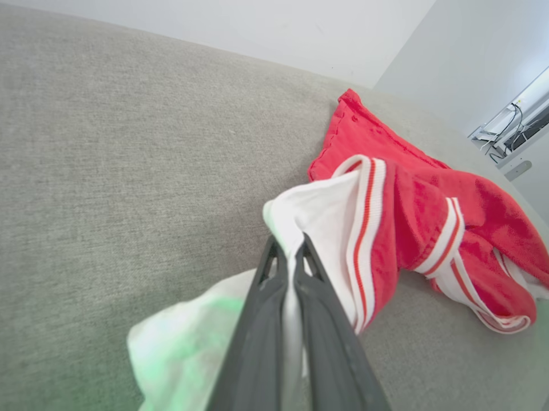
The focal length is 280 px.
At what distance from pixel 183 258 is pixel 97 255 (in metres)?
0.04

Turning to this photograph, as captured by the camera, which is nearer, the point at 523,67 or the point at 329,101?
the point at 329,101

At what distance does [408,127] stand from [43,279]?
431mm

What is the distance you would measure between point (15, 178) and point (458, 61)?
110.6 centimetres

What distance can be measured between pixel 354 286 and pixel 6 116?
0.21 meters

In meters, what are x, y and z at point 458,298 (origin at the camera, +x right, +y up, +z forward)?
(0.144, -0.073, 0.217)

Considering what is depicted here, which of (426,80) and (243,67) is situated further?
(426,80)

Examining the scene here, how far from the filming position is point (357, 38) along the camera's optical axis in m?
0.59

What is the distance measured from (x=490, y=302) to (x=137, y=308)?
0.26 m

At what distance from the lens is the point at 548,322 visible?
0.919 feet

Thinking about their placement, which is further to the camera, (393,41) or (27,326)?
(393,41)

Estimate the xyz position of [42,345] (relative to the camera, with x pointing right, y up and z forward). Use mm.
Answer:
(-91, -55, 115)

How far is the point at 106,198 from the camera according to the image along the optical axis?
155 millimetres

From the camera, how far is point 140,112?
199 millimetres

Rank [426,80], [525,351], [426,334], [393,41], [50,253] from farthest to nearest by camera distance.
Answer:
[426,80], [393,41], [525,351], [426,334], [50,253]

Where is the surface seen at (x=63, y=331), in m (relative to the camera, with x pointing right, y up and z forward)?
(-0.086, -0.052, 0.119)

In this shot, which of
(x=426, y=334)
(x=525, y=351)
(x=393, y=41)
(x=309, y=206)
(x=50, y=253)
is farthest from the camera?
(x=393, y=41)

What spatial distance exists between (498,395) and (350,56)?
63.8cm

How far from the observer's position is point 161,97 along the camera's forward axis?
8.47 inches

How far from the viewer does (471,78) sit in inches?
37.54

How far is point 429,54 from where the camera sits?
791 millimetres

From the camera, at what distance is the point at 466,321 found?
8.73 inches

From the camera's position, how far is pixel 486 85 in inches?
40.40
